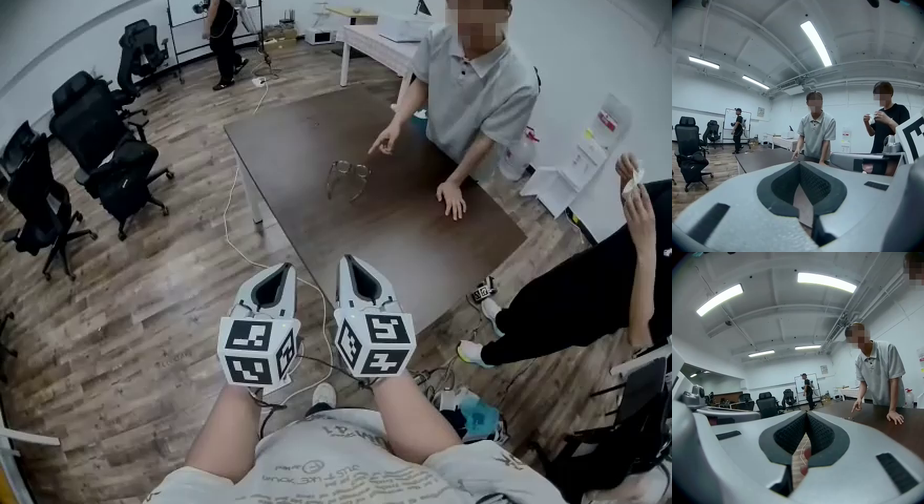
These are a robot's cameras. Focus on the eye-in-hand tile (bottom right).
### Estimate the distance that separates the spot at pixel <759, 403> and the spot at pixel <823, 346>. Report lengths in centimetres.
It's about 394.4 cm.

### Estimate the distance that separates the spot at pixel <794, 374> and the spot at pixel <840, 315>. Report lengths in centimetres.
It's about 353.3 cm.

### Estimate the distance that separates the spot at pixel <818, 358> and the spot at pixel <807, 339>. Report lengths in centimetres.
It's about 158.9 cm.

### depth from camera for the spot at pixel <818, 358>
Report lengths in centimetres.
Roughly 449.3 cm.

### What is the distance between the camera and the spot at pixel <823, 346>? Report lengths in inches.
The depth is 149.3 in.

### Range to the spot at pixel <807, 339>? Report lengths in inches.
Approximately 130.2 in.

